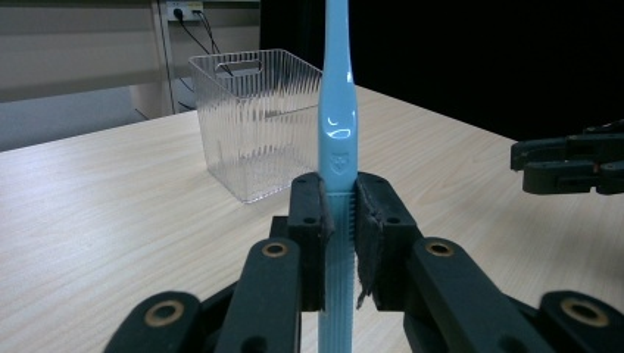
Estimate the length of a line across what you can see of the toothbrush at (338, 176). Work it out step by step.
True size ≈ 1.0 cm
Edges: (321, 176), (356, 176)
Apparent size = 356 - 321 = 35 px
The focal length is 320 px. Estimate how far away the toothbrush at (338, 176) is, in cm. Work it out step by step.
Distance from the camera = focal length × true size / apparent size = 320 × 1.0 / 35 = 9.1 cm
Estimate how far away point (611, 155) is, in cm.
24.7
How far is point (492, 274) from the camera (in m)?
0.262
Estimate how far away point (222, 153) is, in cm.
29.8
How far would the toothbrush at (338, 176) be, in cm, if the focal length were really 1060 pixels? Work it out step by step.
Distance from the camera = focal length × true size / apparent size = 1060 × 1.0 / 35 = 30.3 cm
